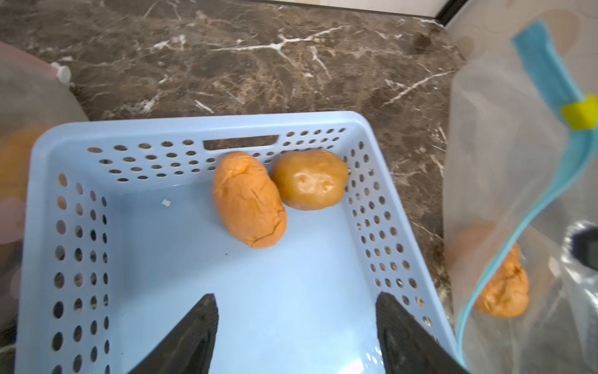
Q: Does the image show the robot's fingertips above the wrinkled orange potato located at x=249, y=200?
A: no
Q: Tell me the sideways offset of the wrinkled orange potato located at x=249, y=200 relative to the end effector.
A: 4.0 centimetres left
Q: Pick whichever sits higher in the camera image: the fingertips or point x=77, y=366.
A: the fingertips
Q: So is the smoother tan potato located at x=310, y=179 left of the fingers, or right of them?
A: right
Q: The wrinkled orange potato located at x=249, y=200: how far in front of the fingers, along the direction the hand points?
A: 9.2 centimetres
